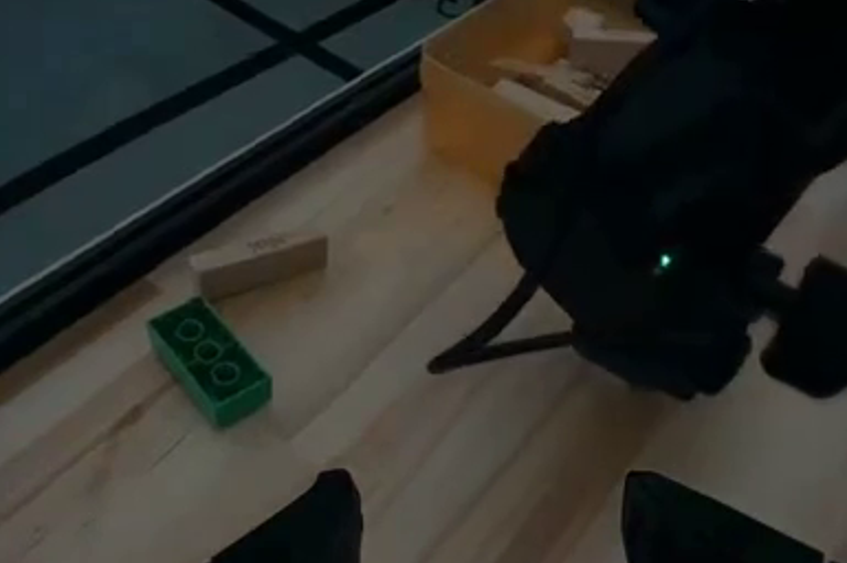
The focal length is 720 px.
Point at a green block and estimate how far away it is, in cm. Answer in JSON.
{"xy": [207, 359], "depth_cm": 35.4}
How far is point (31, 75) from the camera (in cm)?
171.8
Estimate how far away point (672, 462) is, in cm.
37.7
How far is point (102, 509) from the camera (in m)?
0.319
